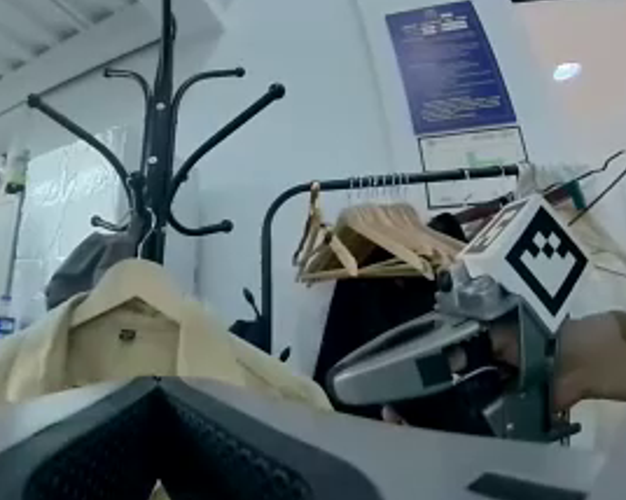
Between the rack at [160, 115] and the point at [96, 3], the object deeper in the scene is the point at [96, 3].
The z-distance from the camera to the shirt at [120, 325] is 36.9cm.
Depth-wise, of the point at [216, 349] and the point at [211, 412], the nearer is the point at [211, 412].
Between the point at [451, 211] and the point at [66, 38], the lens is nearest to the point at [451, 211].
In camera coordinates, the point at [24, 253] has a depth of 77.0cm.
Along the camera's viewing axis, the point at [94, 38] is 136.5cm out.
